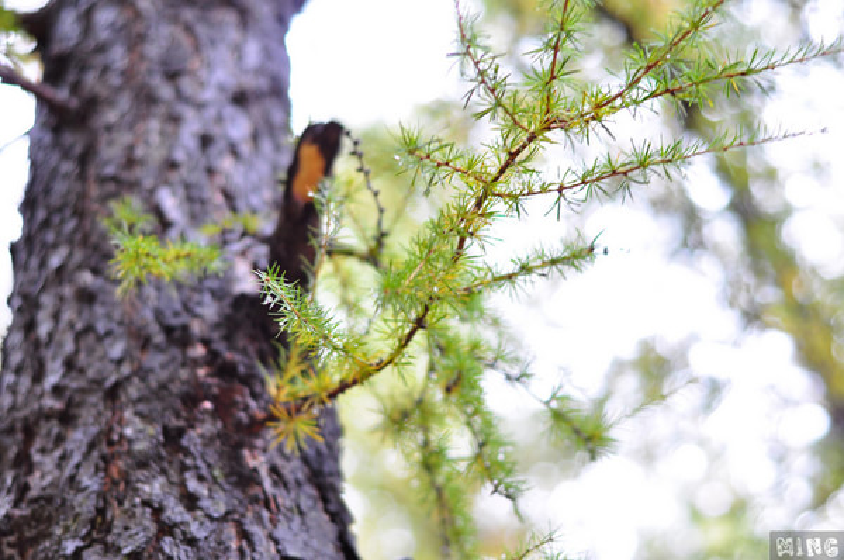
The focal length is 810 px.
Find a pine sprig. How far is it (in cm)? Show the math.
Location: (152, 251)
Opposite edges: (103, 224), (217, 273)
Span in the image = sqrt((217 - 103)^2 + (273 - 224)^2) = 124 px
Actual span ≈ 10.0 cm
Distance from the camera = focal length * actual span / span in the image = 810 * 10.0 / 124 = 65.3 cm
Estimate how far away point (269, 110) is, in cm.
87.3
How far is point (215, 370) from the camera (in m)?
0.68
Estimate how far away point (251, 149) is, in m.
0.83
